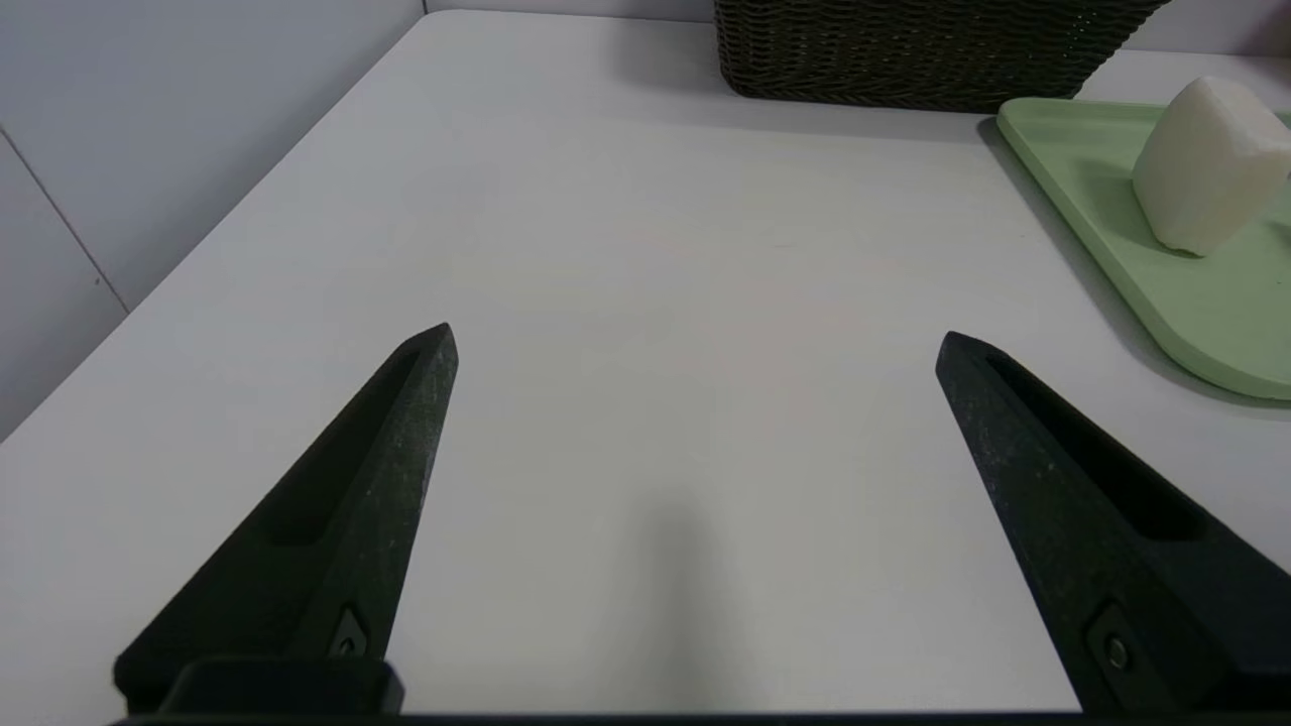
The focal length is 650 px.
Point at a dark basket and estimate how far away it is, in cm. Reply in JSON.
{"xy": [912, 53], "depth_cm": 40.5}
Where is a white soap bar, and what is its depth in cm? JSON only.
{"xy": [1212, 167], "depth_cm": 29.5}
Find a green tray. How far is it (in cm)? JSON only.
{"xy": [1207, 300], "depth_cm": 29.0}
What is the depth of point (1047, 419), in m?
0.097
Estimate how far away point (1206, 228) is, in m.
0.302
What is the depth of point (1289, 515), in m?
0.211
